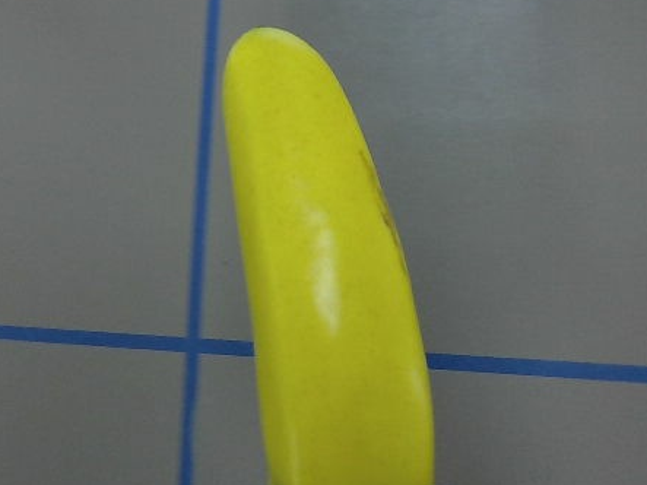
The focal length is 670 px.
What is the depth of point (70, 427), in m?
0.48
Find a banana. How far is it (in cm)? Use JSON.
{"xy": [342, 373], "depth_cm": 14.6}
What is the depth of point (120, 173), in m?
0.51
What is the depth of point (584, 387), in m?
0.42
